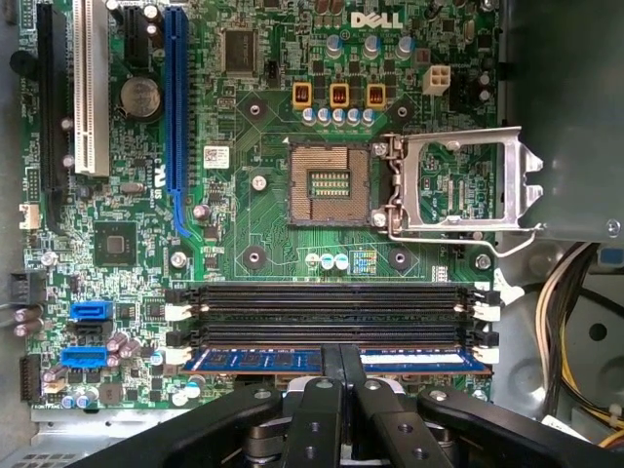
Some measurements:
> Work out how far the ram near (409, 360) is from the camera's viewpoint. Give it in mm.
181 mm
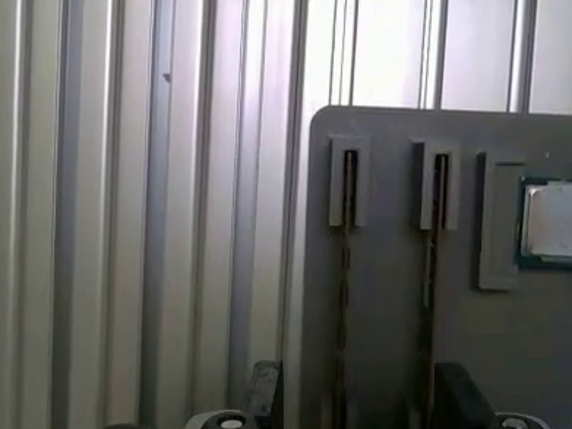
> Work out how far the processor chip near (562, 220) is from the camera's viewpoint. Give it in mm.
232 mm
